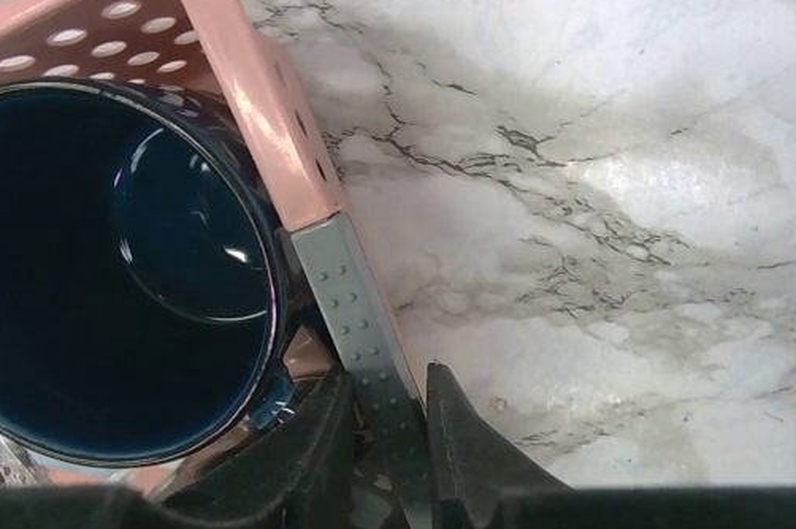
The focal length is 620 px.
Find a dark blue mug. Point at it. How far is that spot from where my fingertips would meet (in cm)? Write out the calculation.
Where the fingertips would meet: pixel (395, 379), depth ≈ 14.9 cm
Dark blue mug: pixel (83, 262), depth ≈ 18.7 cm
Ahead = object depth − fingertip depth = 18.7 − 14.9 = 3.8 cm
Right of the fingertips ≈ -9.6 cm
Down from the fingertips ≈ -3.0 cm
Straight-line distance = √(ahead² + right² + down²) = √(3.8² + (-9.6)² + (-3.0)²) = 10.8 cm
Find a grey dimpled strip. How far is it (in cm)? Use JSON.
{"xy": [360, 333], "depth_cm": 13.5}
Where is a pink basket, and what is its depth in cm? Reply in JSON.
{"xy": [225, 40], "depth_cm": 12.3}
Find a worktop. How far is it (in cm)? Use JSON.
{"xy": [622, 151], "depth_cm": 19.8}
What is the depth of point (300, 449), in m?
0.093
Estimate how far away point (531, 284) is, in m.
0.213
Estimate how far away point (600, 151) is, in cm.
19.9
